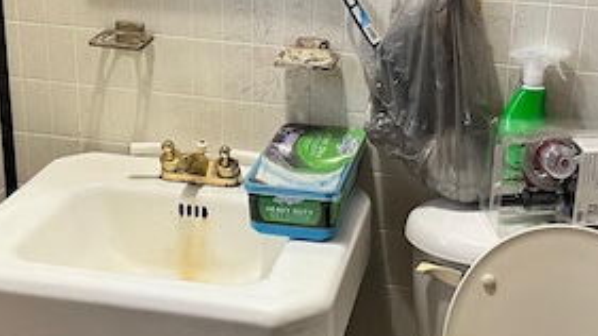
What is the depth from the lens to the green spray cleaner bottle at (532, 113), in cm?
158.9
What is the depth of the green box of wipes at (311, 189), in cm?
155.8
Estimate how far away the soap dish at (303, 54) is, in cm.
166.2
